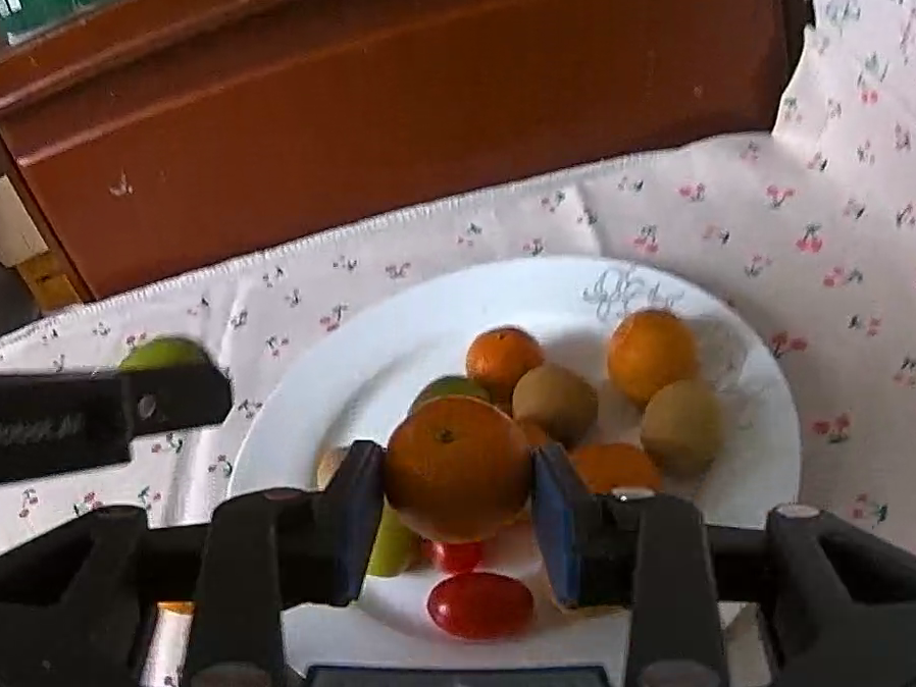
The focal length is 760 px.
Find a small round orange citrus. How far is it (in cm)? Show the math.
Pixel: (501, 353)
Endpoints: (479, 382), (525, 332)
Size in pixels = √((525 − 479)² + (382 − 332)²) = 68 px
Physical size ≈ 2.5 cm
Distance = focal length × physical size / size in pixels = 760 × 2.5 / 68 = 27.9 cm
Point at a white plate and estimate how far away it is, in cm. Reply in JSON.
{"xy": [359, 380], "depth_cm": 31.2}
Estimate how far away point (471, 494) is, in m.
0.14
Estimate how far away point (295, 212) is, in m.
0.41
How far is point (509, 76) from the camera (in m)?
0.37
